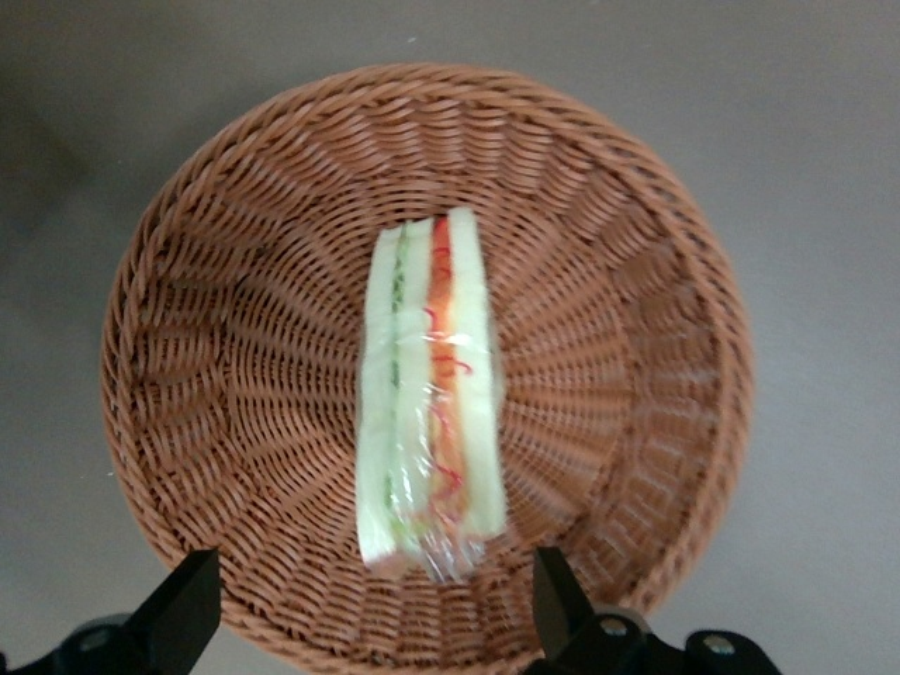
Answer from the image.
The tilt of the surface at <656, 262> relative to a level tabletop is 64 deg.
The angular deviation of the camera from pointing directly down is 8 deg.
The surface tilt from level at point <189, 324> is 60 deg.
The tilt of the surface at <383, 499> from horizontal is 26 deg.
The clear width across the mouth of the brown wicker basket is 10.6 inches.
